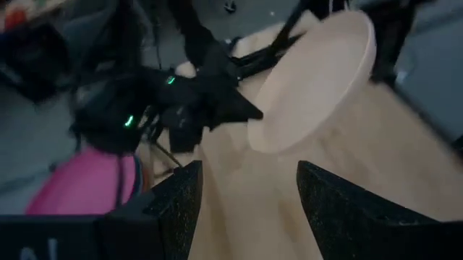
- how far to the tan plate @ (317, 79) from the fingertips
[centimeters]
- About 22.1cm from the tan plate @ (317, 79).
